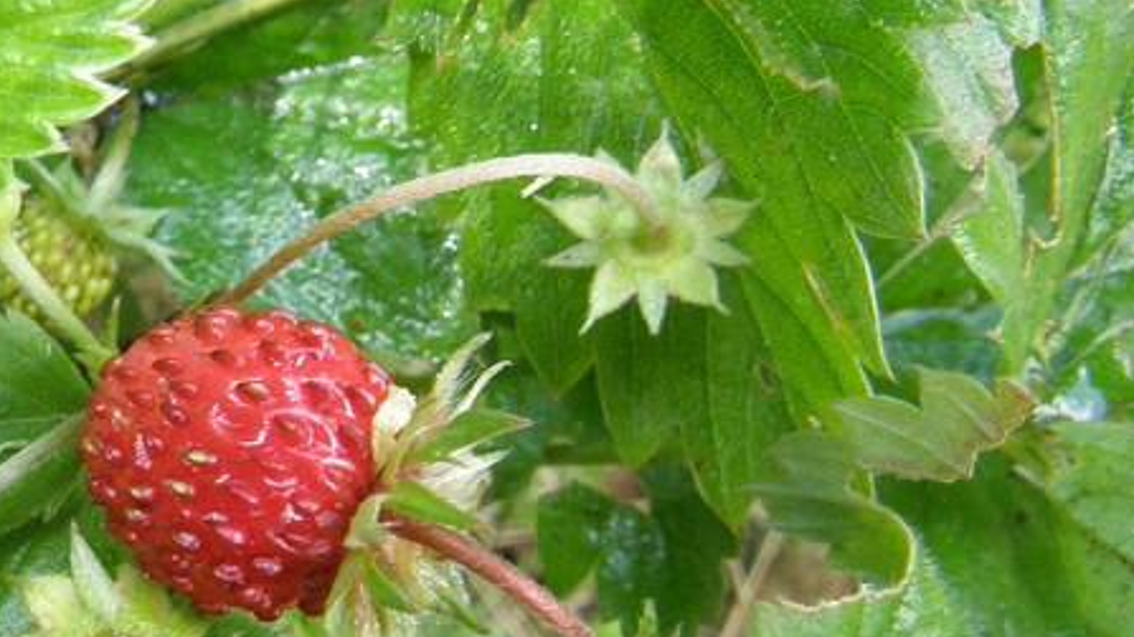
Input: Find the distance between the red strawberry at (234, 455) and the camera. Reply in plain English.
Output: The camera is 110 millimetres from the red strawberry at (234, 455).
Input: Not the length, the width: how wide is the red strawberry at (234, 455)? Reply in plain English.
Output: About 12 millimetres.
